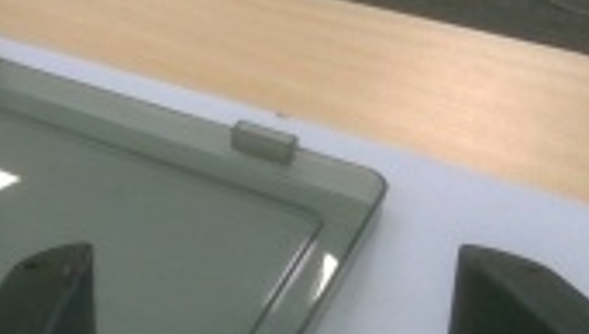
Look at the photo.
Input: Is the spot at (501, 29) nearer to the camera than the spot at (115, 308), or the other way round?
a) the spot at (115, 308) b) the spot at (501, 29)
Output: a) the spot at (115, 308)
Input: Is the spot at (249, 36) nearer to the camera than the spot at (39, 294), or the other way round?
a) the spot at (39, 294) b) the spot at (249, 36)
Output: a) the spot at (39, 294)
Input: How far does the spot at (246, 74) lie from the point of view of this shot?
a) 0.216 metres b) 0.305 metres
Output: b) 0.305 metres
Input: The spot at (545, 108) to the spot at (39, 294), how far?
a) 0.243 metres b) 1.095 metres c) 0.516 metres
Output: a) 0.243 metres
Input: If I'm looking through this camera, how far away is the spot at (490, 49)?
a) 0.623 metres b) 1.231 metres c) 2.434 metres d) 0.315 metres
Output: d) 0.315 metres
Input: How much distance lies between the spot at (115, 308) and the spot at (249, 36), point to point?
a) 0.226 metres b) 0.079 metres c) 0.159 metres d) 0.112 metres
Output: c) 0.159 metres
